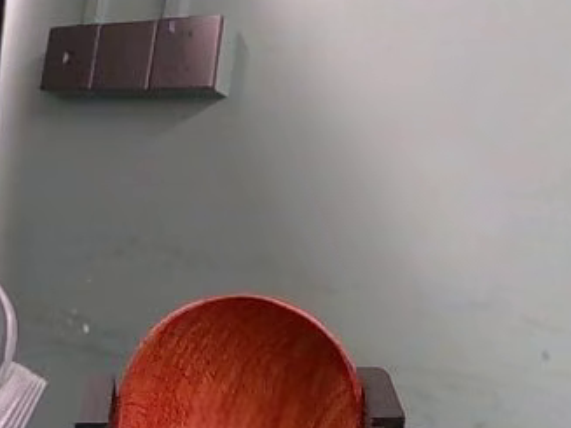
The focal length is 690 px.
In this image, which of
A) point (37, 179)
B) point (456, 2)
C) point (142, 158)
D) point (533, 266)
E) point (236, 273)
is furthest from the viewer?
point (37, 179)

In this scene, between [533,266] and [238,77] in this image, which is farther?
[238,77]

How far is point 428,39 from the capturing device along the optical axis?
2.330 feet

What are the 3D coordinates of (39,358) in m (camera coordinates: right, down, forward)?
(-0.310, 0.184, 0.855)

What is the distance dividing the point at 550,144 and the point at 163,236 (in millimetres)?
417

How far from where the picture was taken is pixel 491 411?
25.72 inches

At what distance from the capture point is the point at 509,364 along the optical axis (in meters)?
0.652

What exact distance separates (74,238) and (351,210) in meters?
0.359

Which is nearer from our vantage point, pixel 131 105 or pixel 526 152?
pixel 526 152

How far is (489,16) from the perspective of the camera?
2.262 feet

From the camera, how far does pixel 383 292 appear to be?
2.295ft

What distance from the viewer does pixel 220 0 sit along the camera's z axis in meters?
0.812

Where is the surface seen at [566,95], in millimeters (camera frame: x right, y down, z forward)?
(254, -110, 657)

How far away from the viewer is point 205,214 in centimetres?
78.3

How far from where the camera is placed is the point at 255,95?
0.776 meters

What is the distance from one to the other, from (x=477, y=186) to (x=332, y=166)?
0.470 ft

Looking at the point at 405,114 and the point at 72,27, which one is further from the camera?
the point at 72,27

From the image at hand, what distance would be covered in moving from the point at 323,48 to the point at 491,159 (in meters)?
0.212

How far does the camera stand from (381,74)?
2.380ft

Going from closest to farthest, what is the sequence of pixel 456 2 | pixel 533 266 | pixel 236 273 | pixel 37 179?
1. pixel 533 266
2. pixel 456 2
3. pixel 236 273
4. pixel 37 179

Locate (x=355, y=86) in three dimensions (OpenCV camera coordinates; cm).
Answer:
(7.3, -13.5, 73.4)

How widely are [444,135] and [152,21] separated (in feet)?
1.188

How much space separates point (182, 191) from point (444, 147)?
0.967 ft
